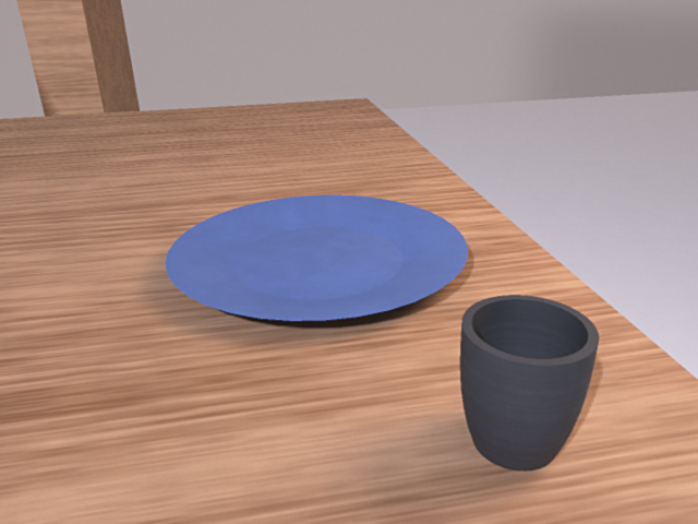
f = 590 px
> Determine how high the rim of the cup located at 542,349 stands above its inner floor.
0.059m.
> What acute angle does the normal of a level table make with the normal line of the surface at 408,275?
17 degrees.
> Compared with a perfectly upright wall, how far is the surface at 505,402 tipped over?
4 degrees.
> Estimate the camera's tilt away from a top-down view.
64 degrees.
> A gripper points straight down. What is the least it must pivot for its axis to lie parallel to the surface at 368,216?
74 degrees.
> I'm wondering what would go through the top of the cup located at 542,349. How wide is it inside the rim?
0.051m.
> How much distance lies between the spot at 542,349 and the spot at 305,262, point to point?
0.232m.
